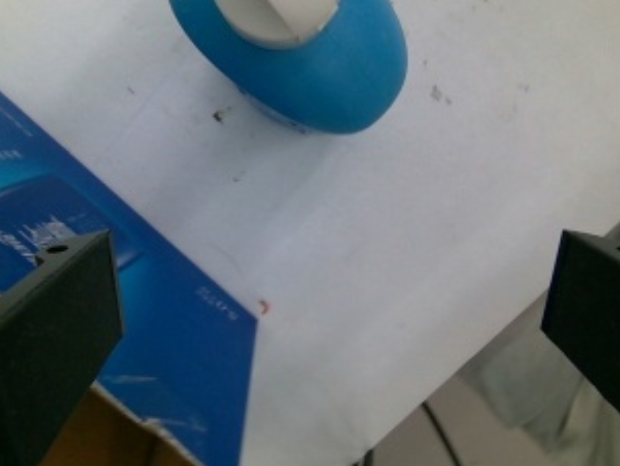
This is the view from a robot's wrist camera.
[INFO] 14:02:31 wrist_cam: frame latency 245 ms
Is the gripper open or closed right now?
The gripper is open, with its jaws wide apart.
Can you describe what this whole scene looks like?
A white, slightly marked surface is seen from above, with a rounded blue object with a pale top at the upper edge and a blue printed box at the lower left. Two dark gripper jaws come in from the left and right sides. Past the edge of the surface, at the lower right, there is a blurry greyish area with a dark cable-like line.
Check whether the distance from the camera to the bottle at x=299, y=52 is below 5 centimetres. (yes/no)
No
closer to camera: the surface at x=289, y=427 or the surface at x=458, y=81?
The surface at x=458, y=81
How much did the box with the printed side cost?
Can't tell from the photo.
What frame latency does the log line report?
245 ms
